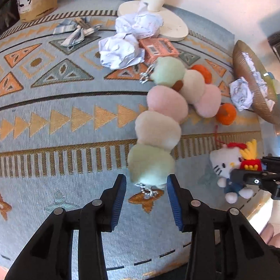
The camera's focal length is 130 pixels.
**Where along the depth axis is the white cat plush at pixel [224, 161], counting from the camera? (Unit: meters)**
0.148 m

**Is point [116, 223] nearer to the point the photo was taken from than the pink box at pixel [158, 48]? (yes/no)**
Yes

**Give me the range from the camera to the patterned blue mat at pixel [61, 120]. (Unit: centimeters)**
12.5 cm

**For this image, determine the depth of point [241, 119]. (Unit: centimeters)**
23.3 cm

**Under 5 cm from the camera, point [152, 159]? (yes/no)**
No

